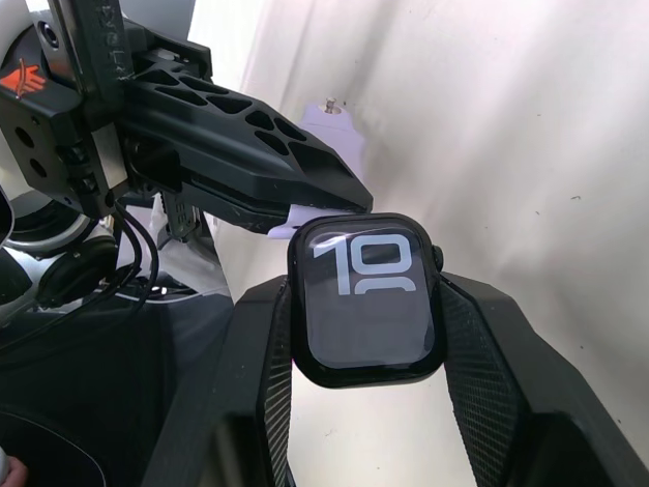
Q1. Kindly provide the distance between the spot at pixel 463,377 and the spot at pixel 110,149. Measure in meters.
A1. ~0.107 m

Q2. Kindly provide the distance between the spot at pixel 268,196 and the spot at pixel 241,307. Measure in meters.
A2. ~0.034 m

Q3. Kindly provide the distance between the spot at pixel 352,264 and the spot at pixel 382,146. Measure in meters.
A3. ~0.101 m

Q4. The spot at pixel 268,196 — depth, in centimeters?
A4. ~10.3 cm

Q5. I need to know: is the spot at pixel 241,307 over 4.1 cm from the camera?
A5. yes

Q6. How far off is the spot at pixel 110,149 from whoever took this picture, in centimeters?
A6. ~11.3 cm

